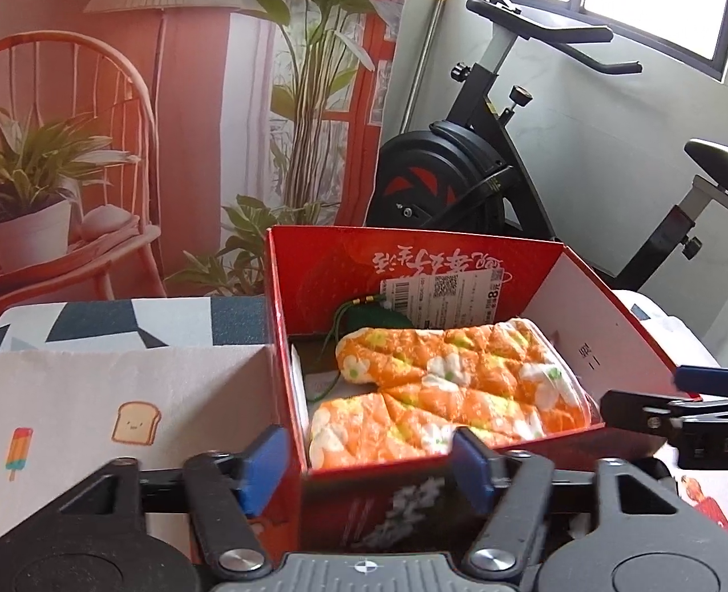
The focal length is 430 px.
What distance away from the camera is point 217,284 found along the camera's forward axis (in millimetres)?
802

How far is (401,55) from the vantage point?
1.24 metres

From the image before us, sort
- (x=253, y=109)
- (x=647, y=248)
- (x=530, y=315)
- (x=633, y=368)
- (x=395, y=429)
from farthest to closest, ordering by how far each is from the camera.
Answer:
(x=647, y=248)
(x=253, y=109)
(x=530, y=315)
(x=633, y=368)
(x=395, y=429)

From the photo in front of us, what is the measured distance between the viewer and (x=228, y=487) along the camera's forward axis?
0.08 m

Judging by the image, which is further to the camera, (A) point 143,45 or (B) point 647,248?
(B) point 647,248

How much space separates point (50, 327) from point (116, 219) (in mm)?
256

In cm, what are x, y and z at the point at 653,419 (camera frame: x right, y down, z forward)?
(15.4, 6.2, 18.1)

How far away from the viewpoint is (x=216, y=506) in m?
0.07

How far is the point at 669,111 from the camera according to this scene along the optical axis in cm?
85.1

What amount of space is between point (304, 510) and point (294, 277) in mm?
224

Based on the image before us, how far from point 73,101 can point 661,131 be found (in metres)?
1.29

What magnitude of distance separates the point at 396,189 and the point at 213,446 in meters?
1.05

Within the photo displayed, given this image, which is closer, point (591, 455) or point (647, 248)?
point (591, 455)

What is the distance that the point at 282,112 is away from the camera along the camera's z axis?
0.70m

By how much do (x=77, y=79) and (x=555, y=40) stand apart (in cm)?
77.8

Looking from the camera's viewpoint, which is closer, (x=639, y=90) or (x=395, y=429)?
(x=395, y=429)

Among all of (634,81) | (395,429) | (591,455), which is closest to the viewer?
(591,455)

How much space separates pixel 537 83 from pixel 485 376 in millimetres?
1156

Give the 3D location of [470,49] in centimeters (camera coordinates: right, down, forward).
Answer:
(34.1, -80.9, 119.2)

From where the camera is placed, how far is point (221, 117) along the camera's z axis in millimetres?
630

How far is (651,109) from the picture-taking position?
88.8cm

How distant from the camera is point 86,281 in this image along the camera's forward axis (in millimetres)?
583

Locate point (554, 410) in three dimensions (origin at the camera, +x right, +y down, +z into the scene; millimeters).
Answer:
(141, 82, 283)
